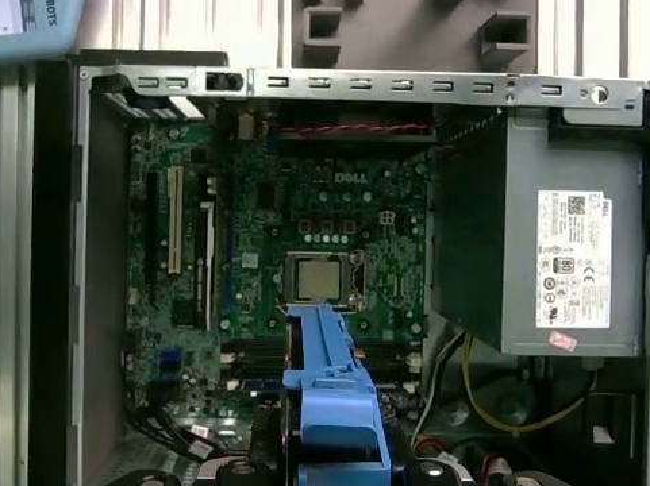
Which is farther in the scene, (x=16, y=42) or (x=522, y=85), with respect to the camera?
(x=16, y=42)

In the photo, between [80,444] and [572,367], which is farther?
[572,367]

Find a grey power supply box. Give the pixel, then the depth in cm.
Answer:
(550, 243), 31.0 cm

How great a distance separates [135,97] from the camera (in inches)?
11.42

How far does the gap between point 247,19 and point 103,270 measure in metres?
0.243

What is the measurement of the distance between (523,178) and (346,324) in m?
0.197

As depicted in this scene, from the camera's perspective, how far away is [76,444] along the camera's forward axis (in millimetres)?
284

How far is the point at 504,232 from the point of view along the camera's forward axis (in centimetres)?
30.9

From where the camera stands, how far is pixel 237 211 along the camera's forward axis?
43.5 centimetres

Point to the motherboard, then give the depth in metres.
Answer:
(283, 230), 0.438 metres

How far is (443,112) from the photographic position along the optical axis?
0.328m

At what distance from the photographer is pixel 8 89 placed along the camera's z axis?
0.434 m

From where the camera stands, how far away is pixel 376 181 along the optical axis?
0.443 m

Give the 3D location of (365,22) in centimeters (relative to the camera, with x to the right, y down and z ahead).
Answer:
(3.4, -18.6, 44.5)

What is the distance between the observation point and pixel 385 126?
0.977 ft

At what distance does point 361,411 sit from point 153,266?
1.083 feet

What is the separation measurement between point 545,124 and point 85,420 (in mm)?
310

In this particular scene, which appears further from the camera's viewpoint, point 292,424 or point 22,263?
point 22,263

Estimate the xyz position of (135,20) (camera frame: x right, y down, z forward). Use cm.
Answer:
(-16.0, -18.8, 43.6)
